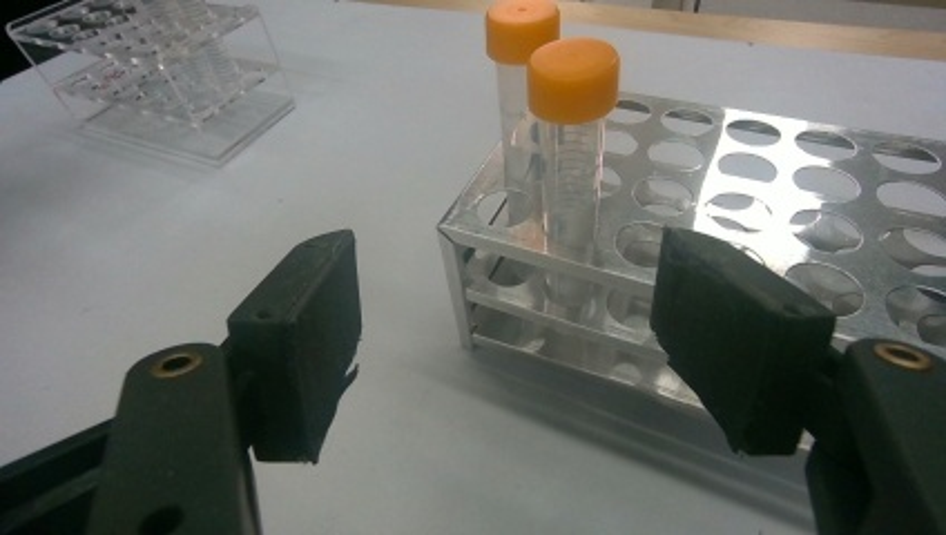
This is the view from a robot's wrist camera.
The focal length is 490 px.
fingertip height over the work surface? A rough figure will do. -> Approx. 9 cm.
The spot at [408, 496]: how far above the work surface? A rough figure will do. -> Approx. 0 cm.
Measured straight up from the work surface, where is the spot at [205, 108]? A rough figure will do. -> Approx. 3 cm.
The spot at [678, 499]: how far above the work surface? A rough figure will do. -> Approx. 0 cm.
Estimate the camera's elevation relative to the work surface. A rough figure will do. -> Approx. 18 cm.
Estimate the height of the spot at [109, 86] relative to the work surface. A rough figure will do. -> Approx. 3 cm.
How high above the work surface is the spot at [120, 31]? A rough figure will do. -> Approx. 7 cm.
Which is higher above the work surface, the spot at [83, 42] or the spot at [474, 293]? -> The spot at [83, 42].
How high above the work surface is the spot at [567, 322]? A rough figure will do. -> Approx. 4 cm.
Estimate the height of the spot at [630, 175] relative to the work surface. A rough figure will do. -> Approx. 7 cm.
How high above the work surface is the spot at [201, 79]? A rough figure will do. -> Approx. 4 cm.
